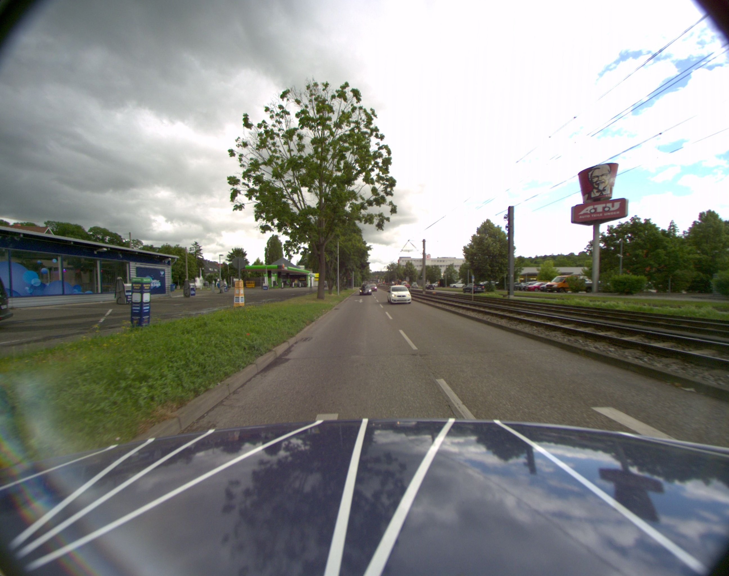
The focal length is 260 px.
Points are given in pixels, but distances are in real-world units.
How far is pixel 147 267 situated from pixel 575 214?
44991mm

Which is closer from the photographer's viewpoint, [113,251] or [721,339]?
[721,339]

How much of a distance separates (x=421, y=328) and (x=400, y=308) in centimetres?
756

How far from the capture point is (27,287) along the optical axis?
1368cm

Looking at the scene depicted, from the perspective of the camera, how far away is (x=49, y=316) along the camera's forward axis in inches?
486

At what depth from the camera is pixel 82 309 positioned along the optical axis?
15005 mm

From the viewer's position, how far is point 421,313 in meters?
14.6

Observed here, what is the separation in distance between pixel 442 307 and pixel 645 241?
28.2 metres

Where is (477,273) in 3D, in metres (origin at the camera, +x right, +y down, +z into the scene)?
(18.87, -2.92, 43.20)

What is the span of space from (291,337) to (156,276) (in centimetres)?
2336

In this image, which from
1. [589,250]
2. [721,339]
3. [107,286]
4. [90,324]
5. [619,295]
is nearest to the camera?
[721,339]

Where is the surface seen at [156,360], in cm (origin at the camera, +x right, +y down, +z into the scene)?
(-354, 117, 432)

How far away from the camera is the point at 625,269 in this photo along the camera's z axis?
2855cm

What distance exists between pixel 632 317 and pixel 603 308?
1.71m

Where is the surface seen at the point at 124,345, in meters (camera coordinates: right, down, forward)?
(-4.98, 1.13, 5.28)

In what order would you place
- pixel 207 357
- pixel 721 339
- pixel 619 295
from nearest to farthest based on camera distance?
pixel 207 357, pixel 721 339, pixel 619 295

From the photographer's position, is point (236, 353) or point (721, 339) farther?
point (721, 339)

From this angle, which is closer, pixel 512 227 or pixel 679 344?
pixel 679 344

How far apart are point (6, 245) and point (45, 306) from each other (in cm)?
357

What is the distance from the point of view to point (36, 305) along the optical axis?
14.0m

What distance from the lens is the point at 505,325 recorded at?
9.50 meters

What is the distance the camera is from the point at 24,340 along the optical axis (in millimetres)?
7310

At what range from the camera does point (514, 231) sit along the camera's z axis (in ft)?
67.4
